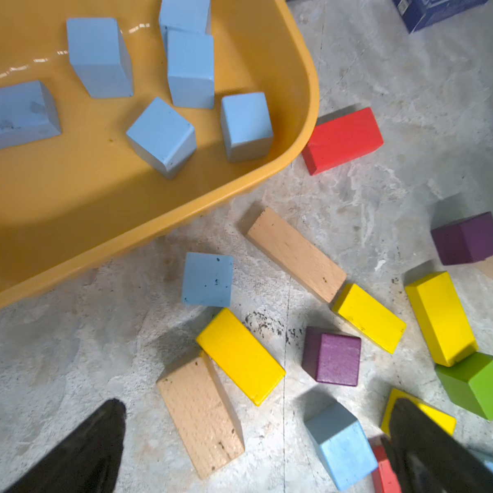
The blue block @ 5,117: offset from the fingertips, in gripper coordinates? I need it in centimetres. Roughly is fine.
Move the gripper 16 centimetres left, 8 centimetres up and 13 centimetres forward.
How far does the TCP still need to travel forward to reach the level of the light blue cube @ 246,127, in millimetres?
~134 millimetres.
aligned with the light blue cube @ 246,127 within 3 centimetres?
No.
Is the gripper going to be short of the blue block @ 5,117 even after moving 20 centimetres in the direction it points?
No.
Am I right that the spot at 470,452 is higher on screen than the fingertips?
No.
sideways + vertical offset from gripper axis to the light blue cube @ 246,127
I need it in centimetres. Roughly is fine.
Left: 1 centimetre, up: 7 centimetres.
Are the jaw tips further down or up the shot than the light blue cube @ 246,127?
The jaw tips are further down in the shot.
